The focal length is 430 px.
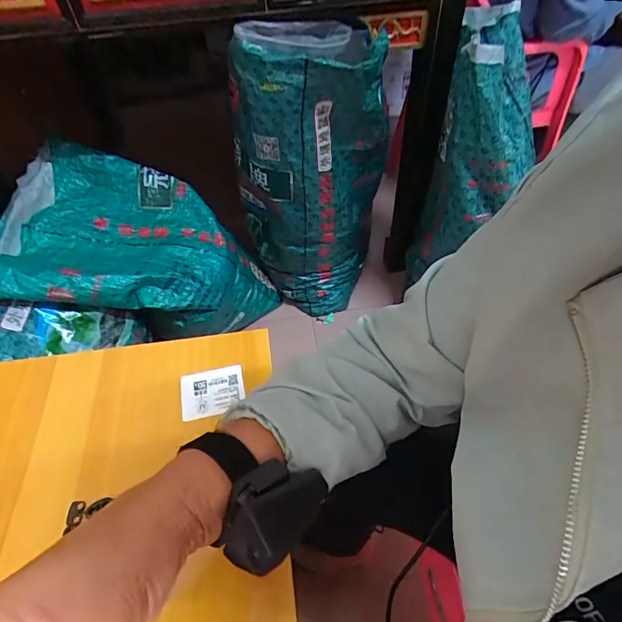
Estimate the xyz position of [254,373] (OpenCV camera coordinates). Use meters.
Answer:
(-0.056, 0.062, 0.429)

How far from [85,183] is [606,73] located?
1209 mm

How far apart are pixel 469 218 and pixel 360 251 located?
1.072 feet

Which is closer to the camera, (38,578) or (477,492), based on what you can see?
(38,578)

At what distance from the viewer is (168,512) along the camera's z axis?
0.717 ft

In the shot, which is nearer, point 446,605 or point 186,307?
point 446,605

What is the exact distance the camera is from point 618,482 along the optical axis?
180 mm

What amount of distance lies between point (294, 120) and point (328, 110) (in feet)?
0.212

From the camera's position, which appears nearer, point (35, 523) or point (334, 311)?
point (35, 523)

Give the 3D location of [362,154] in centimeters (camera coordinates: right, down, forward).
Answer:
(10.1, -30.5, 84.3)

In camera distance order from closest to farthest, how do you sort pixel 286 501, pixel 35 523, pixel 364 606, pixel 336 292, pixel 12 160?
1. pixel 286 501
2. pixel 35 523
3. pixel 364 606
4. pixel 12 160
5. pixel 336 292

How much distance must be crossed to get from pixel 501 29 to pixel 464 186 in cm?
27.1

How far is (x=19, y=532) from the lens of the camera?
1.099ft

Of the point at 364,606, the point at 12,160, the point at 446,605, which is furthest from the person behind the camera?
the point at 12,160

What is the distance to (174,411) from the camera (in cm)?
40.1

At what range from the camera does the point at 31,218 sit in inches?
33.39

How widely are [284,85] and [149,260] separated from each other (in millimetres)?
427

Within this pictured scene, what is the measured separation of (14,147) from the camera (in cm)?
83.4

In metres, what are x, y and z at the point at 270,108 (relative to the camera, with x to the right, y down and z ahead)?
(-0.063, -0.314, 0.670)

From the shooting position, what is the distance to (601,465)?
184 millimetres

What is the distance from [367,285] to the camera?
1.120 meters

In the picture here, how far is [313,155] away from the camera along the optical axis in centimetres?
76.2

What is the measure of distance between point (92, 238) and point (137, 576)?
32.02 inches
